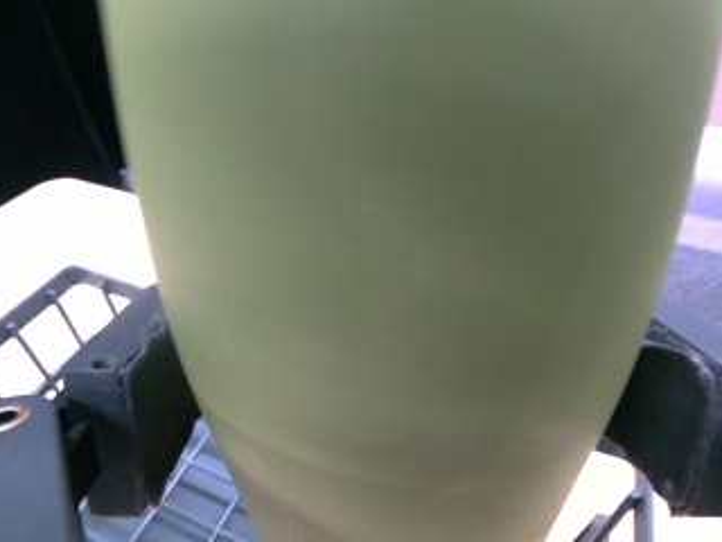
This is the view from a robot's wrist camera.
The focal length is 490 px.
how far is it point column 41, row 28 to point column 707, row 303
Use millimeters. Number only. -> 1703
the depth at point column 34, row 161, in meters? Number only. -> 1.089
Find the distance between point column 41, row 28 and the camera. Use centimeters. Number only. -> 102.9
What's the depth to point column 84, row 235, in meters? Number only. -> 0.415
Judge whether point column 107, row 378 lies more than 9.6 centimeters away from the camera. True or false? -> false
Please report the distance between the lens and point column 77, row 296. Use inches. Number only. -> 14.0
